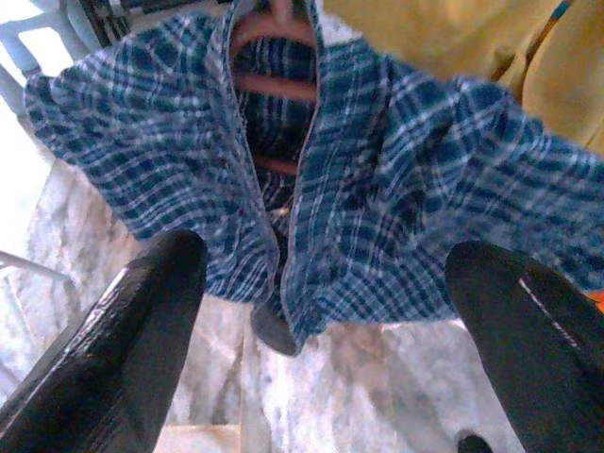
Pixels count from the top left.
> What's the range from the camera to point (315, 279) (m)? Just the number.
0.293
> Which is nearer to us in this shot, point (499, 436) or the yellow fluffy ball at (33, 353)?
not in frame
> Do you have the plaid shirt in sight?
yep
